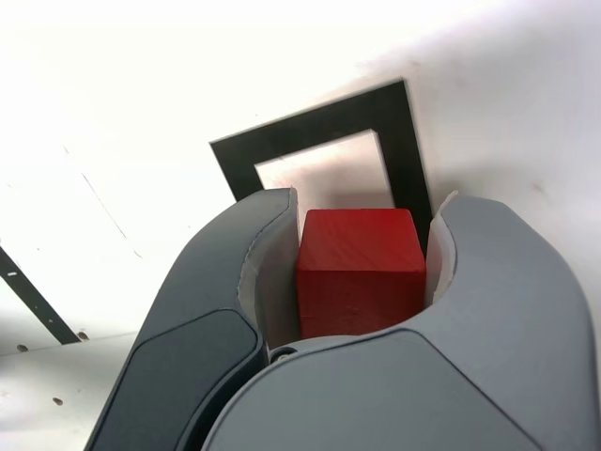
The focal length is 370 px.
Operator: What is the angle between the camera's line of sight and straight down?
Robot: 30 degrees.
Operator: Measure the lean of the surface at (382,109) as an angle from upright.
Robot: 90 degrees.
